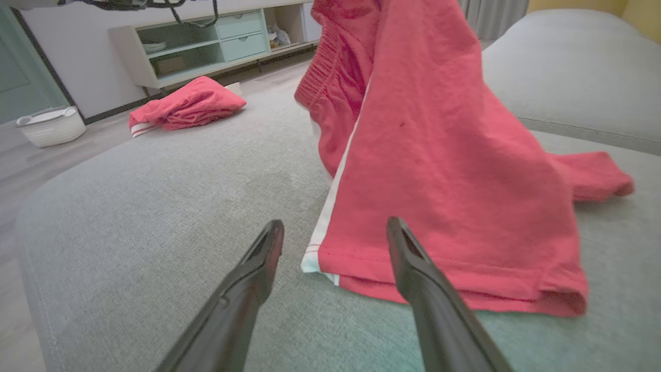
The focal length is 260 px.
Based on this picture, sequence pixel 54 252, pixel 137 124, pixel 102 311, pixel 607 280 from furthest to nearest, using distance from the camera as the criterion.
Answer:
pixel 137 124, pixel 54 252, pixel 102 311, pixel 607 280

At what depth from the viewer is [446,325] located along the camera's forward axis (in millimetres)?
63

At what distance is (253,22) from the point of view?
6.589 ft

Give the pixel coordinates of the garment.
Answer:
(439, 154)

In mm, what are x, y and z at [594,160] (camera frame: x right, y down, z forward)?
(192, -33, 177)

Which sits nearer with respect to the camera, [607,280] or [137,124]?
[607,280]

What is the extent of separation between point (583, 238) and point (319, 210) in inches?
7.12

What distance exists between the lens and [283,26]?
8.266ft

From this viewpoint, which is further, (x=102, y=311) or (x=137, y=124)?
(x=137, y=124)

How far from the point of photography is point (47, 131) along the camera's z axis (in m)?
1.353

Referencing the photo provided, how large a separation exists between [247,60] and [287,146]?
2154mm

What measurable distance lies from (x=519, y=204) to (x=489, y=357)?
0.395 ft

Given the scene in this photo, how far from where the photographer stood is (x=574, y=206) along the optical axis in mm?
180

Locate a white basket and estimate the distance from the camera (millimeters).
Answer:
(52, 127), 1353 millimeters

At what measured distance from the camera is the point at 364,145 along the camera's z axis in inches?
6.37

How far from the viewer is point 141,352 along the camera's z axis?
15.2 centimetres

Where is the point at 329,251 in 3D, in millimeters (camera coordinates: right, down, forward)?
(-1, 29, 164)

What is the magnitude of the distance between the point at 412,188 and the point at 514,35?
119.3cm

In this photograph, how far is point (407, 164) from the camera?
156 millimetres
